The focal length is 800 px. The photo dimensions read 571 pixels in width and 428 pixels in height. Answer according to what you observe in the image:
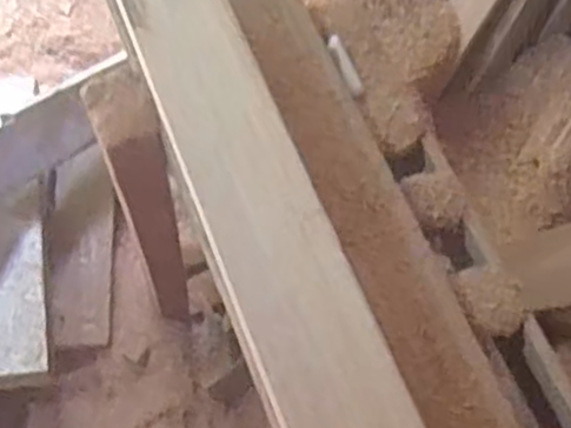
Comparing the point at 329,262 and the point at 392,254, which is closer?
the point at 329,262

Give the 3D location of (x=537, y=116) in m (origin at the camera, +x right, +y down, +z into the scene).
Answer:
(0.365, -0.140, 1.173)

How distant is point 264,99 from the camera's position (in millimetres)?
561

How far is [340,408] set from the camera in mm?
469

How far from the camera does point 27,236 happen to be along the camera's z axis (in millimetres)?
1232

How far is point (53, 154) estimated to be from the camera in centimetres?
131.1

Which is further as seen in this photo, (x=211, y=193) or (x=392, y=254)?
(x=392, y=254)

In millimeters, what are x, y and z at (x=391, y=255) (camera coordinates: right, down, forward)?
(79, 32, 602)

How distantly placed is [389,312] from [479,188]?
69.3 centimetres

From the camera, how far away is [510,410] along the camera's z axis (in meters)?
0.55

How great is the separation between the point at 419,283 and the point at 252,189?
0.492 ft

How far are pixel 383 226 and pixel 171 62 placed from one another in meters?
0.20

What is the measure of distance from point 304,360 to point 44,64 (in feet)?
3.96

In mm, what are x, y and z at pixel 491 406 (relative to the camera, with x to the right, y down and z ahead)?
(143, 134, 552)

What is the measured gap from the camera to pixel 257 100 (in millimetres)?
561

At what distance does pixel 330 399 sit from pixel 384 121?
288 millimetres

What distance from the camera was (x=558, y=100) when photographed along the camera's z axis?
1143 millimetres

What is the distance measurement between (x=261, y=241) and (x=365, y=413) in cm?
13.0

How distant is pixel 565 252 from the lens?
0.95 metres

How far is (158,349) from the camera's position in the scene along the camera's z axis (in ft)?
4.22
